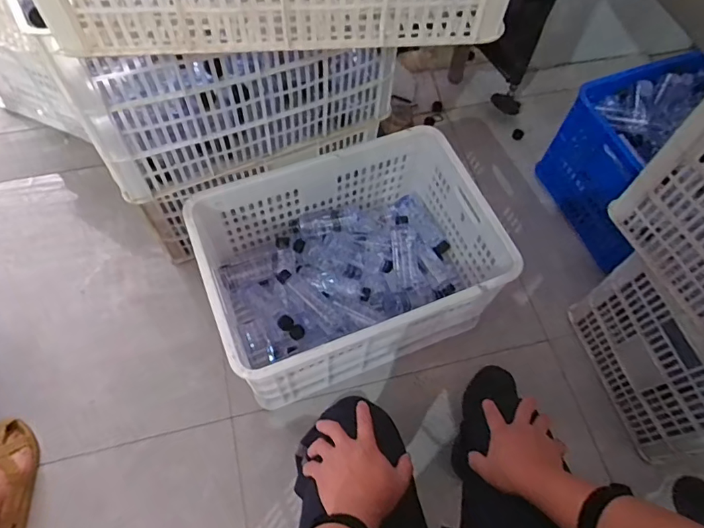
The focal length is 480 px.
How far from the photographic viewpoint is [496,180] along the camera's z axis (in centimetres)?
148.5

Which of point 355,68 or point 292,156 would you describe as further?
point 292,156

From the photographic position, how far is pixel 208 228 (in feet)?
3.752

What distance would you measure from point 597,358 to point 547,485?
79.2 cm

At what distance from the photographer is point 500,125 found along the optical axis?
158.2 centimetres

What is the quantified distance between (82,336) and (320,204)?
676 millimetres

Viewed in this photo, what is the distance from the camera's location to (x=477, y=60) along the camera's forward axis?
1594 millimetres

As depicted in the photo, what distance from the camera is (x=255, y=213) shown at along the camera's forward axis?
1147 mm

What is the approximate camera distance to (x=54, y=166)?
4.833 ft

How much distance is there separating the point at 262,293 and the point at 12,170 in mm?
901

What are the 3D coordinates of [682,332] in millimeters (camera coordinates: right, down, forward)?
(650, 135, 950)

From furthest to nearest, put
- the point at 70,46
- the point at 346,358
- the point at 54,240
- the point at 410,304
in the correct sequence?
1. the point at 54,240
2. the point at 410,304
3. the point at 346,358
4. the point at 70,46

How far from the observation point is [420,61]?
163.7cm

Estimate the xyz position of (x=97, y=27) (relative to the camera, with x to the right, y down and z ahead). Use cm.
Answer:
(-31.0, -28.8, 59.0)

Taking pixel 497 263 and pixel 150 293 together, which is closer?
pixel 497 263

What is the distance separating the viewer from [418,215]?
132.2 centimetres

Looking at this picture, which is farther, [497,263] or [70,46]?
[497,263]

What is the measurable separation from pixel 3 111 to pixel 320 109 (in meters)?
1.121

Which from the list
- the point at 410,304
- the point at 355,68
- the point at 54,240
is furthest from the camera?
the point at 54,240

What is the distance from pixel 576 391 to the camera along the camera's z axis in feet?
4.019

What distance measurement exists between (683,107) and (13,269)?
5.976 feet

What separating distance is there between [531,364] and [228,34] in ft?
3.479

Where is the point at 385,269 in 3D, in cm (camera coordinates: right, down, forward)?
(8.4, 1.4, 120.1)
